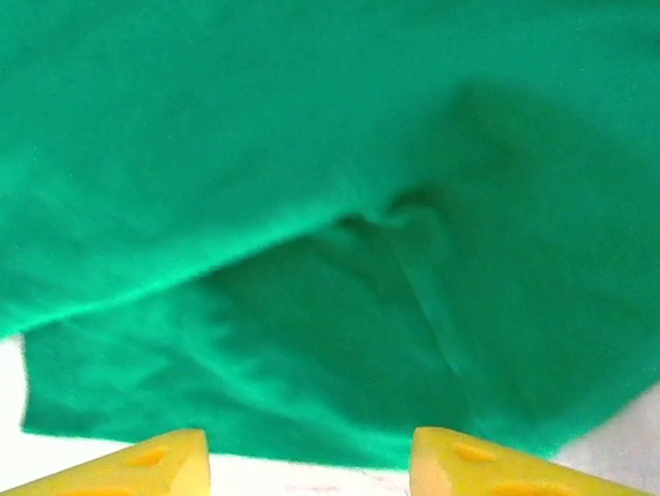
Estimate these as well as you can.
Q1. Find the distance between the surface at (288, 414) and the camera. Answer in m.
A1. 0.158 meters

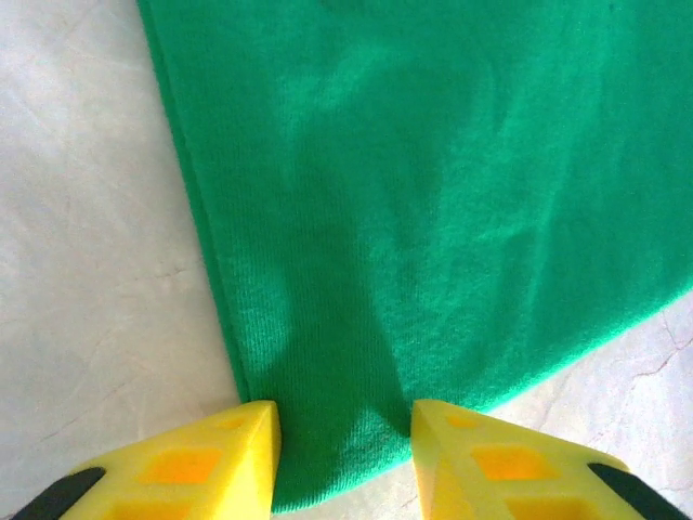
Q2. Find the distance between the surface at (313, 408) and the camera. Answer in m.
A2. 0.095 meters

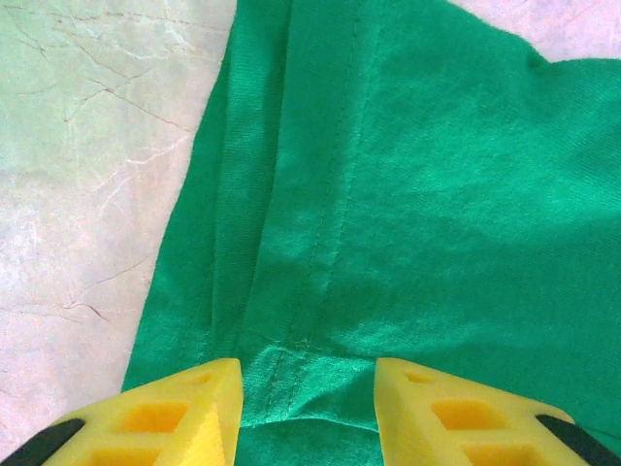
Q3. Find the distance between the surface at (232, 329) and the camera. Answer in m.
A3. 0.104 meters

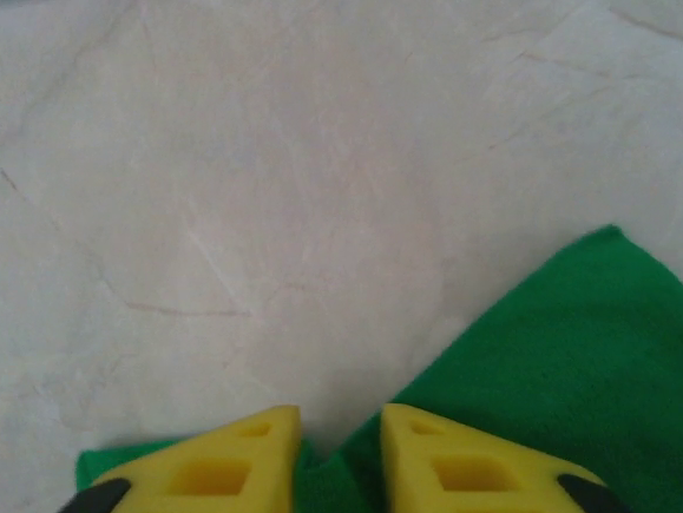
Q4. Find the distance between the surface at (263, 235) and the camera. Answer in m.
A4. 0.109 meters

